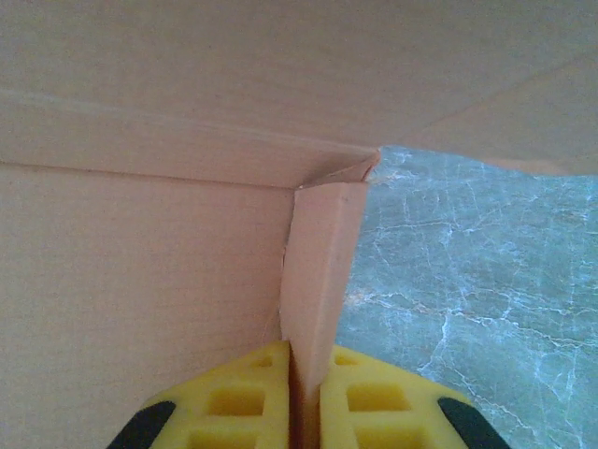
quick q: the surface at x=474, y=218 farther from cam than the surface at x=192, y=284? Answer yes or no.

yes

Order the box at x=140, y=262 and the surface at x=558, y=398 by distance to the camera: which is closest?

box at x=140, y=262

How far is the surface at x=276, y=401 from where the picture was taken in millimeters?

64

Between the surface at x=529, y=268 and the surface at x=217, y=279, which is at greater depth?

surface at x=529, y=268

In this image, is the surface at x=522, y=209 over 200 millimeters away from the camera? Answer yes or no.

yes

